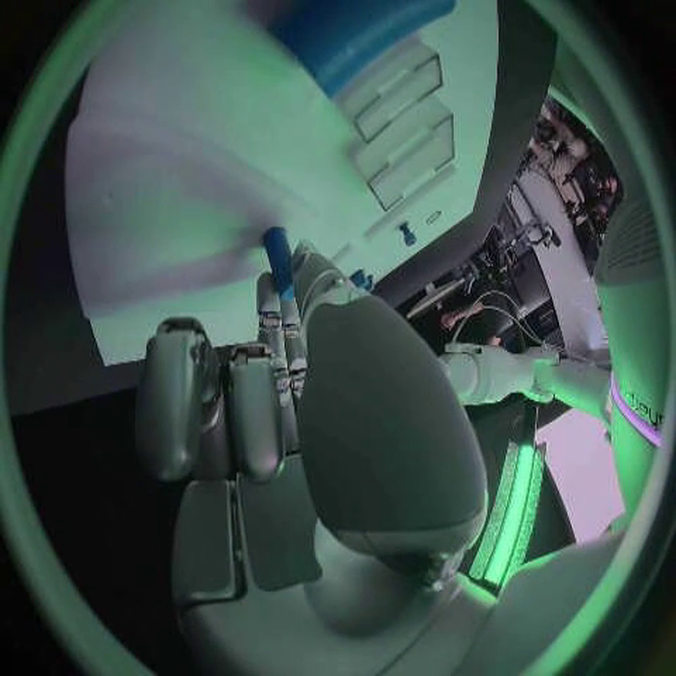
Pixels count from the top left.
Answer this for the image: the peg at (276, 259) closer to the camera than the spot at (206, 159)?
No
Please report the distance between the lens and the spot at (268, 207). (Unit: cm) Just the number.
10.8
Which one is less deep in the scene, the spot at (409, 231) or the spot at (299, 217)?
spot at (299, 217)
